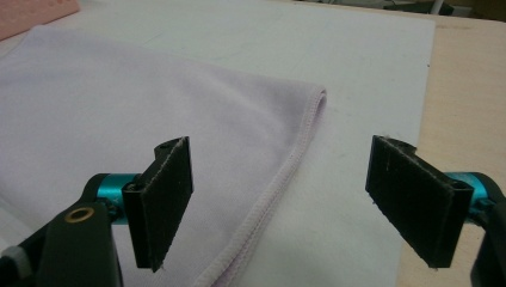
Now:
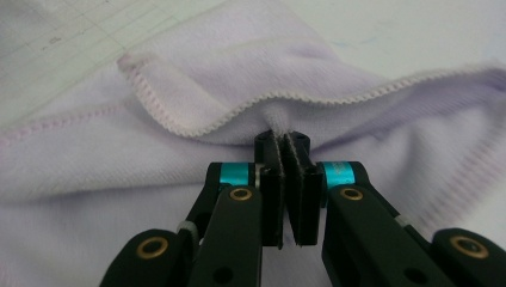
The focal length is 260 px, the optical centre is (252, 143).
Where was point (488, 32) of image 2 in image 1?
[311, 36]
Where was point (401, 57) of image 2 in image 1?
[257, 57]
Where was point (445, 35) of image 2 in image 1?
[285, 42]
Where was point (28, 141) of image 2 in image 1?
out of view
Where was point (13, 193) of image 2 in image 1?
out of view
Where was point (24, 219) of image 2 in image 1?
out of view
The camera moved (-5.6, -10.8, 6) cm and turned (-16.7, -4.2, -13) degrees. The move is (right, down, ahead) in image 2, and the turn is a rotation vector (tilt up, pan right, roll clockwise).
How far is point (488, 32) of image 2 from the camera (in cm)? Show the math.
Match in image 1: (311, 36)
Lens distortion: small
Without the rotation = (311, 36) rotated by (16.7, 4.2, 13) degrees = (382, -48)
Shift in x = 382 − 488 = -106 px
Pixels from centre = 382 − 252 = 130 px
Depth = (focal length × move right − pixels from centre × move ahead) / shift = (260 × (-5.6) − 130 × 6) / (-106) = (-1456 − 780) / (-106) = -2236 / (-106) = 21.1 cm
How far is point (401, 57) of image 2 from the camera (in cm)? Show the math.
Match in image 1: (257, 57)
Lens distortion: small
Without the rotation = (257, 57) rotated by (16.7, 4.2, 13) degrees = (310, -33)
Shift in x = 310 − 401 = -91 px
Pixels from centre = 310 − 252 = 58 px
Depth = (focal length × move right − pixels from centre × move ahead) / shift = (260 × (-5.6) − 58 × 6) / (-91) = (-1456 − 348) / (-91) = -1804 / (-91) = 19.8 cm
